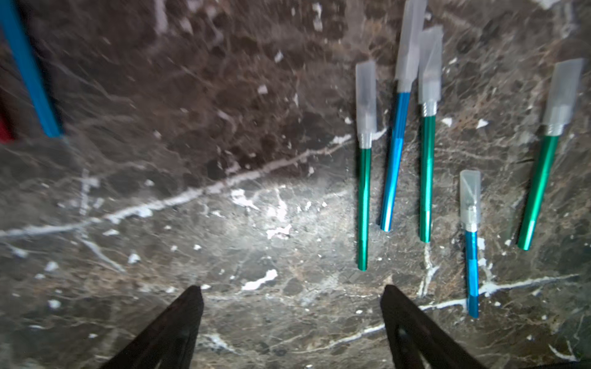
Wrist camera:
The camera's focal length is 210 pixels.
In the photo, the greyish protective cap is found to the right of the gripper.
To be level with the greyish protective cap, the gripper must still advance 7.6 centimetres.
